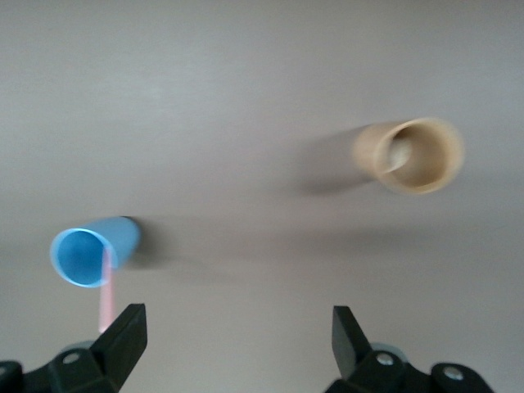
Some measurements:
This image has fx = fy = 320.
Question: How far is the blue cup at (77, 247) from where the fingertips are?
Answer: Something like 36.8 centimeters.

Question: Is the fingertip distance to the tan cup at (413, 155) shorter than 15 centimeters? Reply YES or NO.
Answer: NO

